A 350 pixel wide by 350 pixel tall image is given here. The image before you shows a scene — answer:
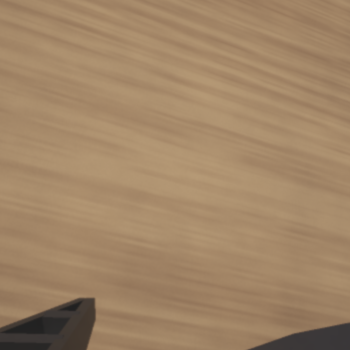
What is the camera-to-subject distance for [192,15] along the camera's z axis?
24.1cm

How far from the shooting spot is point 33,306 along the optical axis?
17.3cm

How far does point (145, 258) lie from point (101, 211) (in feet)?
0.11

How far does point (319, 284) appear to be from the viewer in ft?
0.68

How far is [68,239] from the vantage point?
0.18 metres

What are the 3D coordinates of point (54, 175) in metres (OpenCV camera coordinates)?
(-0.062, 0.000, 0.193)

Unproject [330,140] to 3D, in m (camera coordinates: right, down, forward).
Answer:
(0.105, -0.024, 0.239)

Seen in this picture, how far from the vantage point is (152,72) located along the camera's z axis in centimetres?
22.3

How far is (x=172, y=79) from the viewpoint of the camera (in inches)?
8.83

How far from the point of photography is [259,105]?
0.766 feet

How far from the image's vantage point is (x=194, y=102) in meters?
0.22

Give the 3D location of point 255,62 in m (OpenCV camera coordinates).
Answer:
(0.054, -0.076, 0.242)

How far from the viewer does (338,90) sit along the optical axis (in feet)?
0.83
